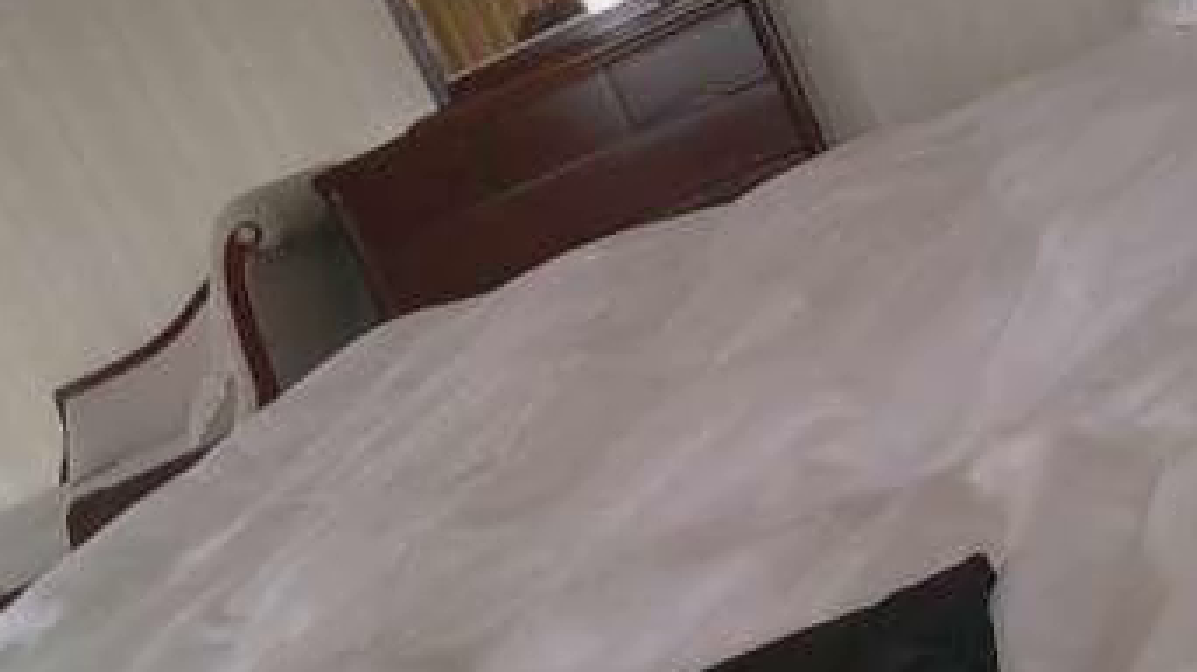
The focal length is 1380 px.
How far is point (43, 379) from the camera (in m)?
3.961
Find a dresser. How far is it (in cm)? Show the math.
Location: (659, 120)
Edge pixels: (355, 248), (790, 62)
Apparent span = sqrt((790 - 355)^2 + (248 - 62)^2) = 473 px
True span: about 114.5 cm
Depth = focal length * true span / apparent span = 1380 * 114.5 / 473 = 334.1 cm
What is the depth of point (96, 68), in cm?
368.4
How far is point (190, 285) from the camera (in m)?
3.852
